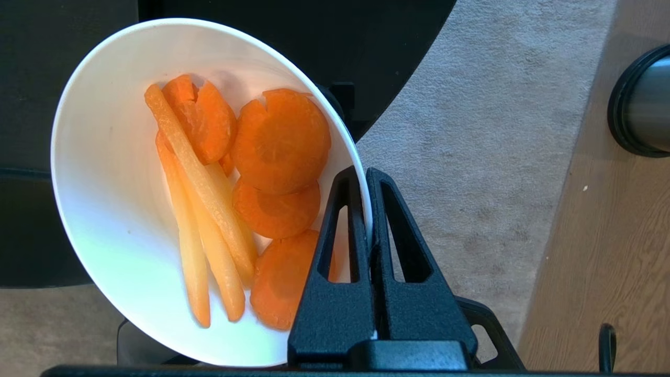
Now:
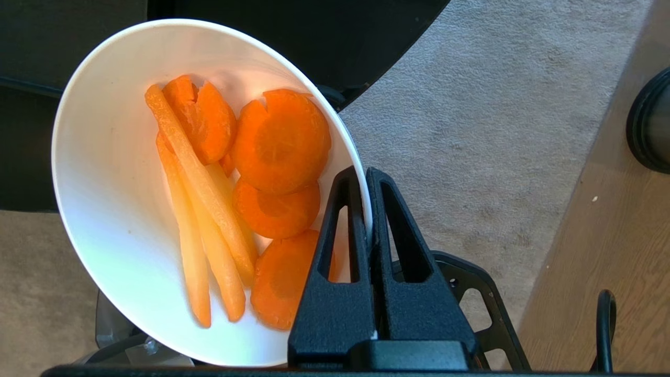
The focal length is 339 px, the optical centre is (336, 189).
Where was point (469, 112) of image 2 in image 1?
[455, 119]
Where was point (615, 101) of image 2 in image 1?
[594, 93]
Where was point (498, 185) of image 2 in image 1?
[491, 185]
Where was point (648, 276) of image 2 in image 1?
[644, 255]
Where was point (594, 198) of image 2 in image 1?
[585, 187]
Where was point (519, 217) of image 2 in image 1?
[515, 213]
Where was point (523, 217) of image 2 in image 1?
[519, 213]
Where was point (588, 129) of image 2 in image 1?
[571, 123]
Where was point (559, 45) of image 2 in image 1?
[534, 46]
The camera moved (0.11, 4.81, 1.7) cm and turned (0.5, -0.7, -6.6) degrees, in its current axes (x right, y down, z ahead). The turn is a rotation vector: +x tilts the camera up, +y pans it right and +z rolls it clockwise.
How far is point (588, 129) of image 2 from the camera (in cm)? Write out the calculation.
In image 1: (571, 123)
Lens distortion: small
With the camera's turn undone = (571, 123) rotated by (-0.5, 0.7, 6.6) degrees = (583, 153)
Disparity in y = 153 - 129 = 24 px
Pixels from centre = 153 - 189 = -36 px
Depth = (focal length * move down - pixels from centre * move ahead) / disparity = (339 * 4.81 - (-36) * 1.7) / 24 = (1630.59 - (-61.2)) / 24 = 1691.79 / 24 = 70.5 cm
